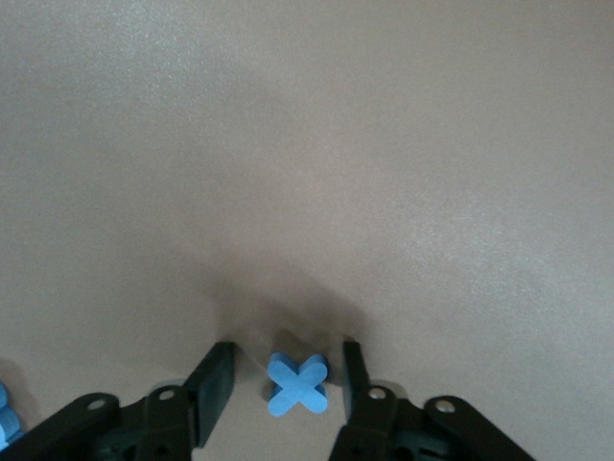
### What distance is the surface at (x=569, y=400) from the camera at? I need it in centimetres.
15.8 centimetres

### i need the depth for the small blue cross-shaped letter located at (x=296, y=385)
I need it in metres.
0.146 metres

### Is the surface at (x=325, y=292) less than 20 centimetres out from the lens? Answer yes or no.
yes

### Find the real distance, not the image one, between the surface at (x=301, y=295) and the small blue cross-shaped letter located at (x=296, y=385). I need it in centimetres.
3.5 centimetres

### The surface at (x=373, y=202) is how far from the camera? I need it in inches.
5.7 inches

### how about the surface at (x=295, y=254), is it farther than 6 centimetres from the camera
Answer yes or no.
yes

